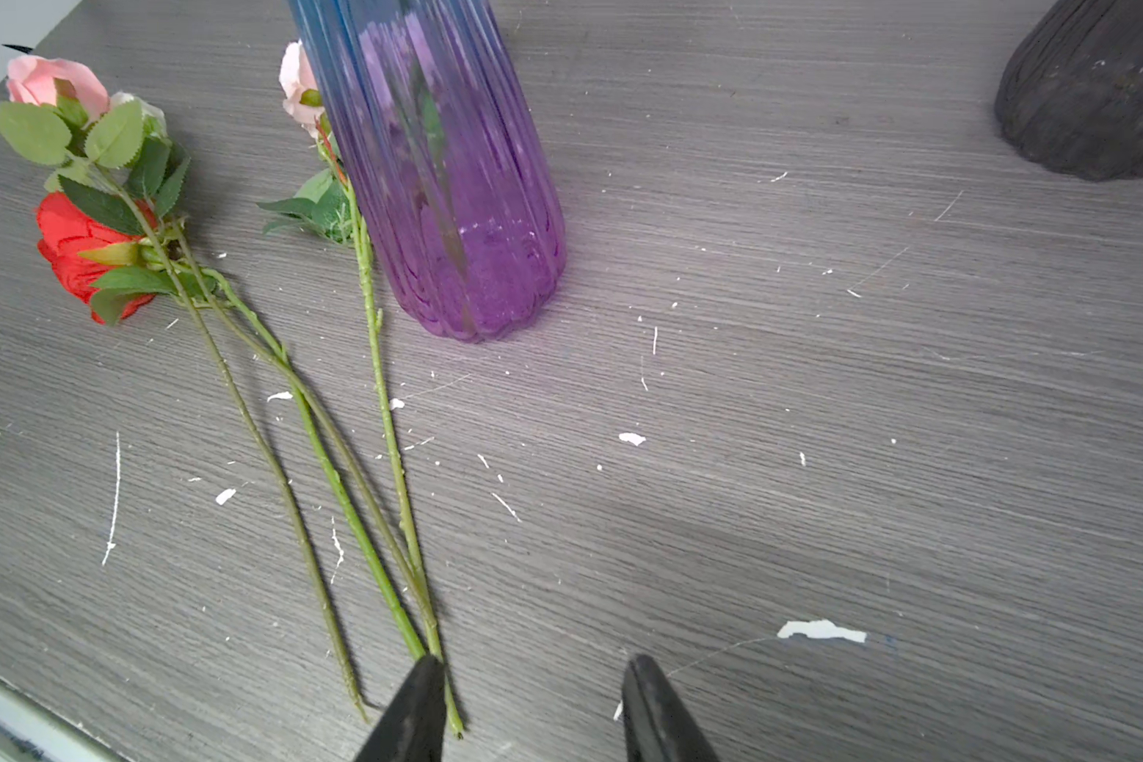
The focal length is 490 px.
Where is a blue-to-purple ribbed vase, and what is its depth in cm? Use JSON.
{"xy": [414, 72], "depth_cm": 18.5}
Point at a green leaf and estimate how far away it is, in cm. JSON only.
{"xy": [32, 127], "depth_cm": 33.8}
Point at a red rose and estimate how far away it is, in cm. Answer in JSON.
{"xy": [71, 231], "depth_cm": 32.1}
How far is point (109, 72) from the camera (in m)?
0.50
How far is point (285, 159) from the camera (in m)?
0.40
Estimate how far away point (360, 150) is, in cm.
20.3
